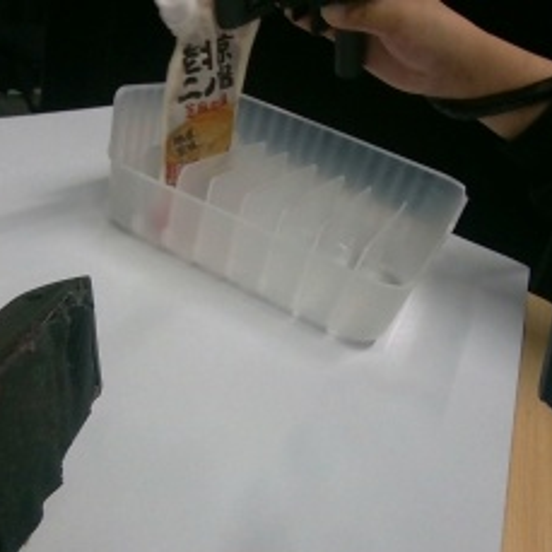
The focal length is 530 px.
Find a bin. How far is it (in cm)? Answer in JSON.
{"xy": [292, 222], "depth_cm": 41.9}
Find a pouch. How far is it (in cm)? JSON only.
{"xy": [198, 97], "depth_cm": 34.5}
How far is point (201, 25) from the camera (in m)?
0.32
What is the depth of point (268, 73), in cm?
106.6
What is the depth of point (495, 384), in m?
0.34
